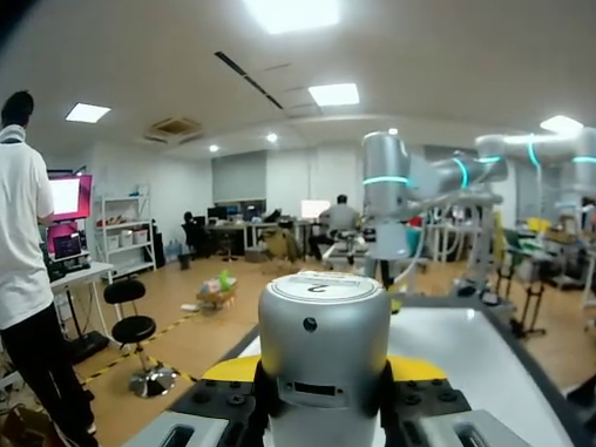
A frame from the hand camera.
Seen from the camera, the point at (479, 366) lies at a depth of 1.1 ft.
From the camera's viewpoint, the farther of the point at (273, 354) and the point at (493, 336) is the point at (493, 336).
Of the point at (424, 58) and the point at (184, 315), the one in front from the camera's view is the point at (424, 58).
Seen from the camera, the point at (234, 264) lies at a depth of 15.6 ft.
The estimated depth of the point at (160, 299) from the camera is 9.2 ft.
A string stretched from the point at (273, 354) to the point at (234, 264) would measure 16.1 ft.
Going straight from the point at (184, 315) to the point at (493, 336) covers 8.9 ft.
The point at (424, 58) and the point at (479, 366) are 8.8 ft apart.
